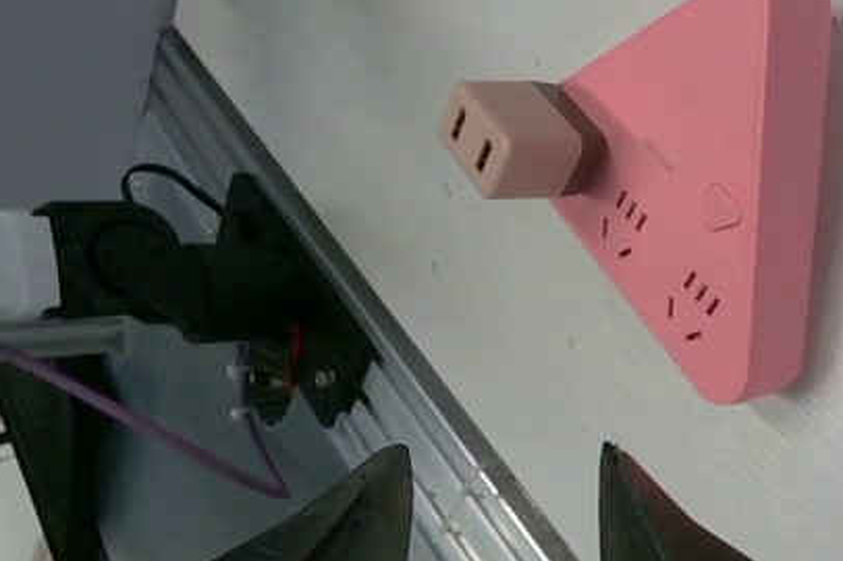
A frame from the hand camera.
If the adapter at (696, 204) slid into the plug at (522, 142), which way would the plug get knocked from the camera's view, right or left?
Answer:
Left.
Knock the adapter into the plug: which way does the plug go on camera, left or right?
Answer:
Left.
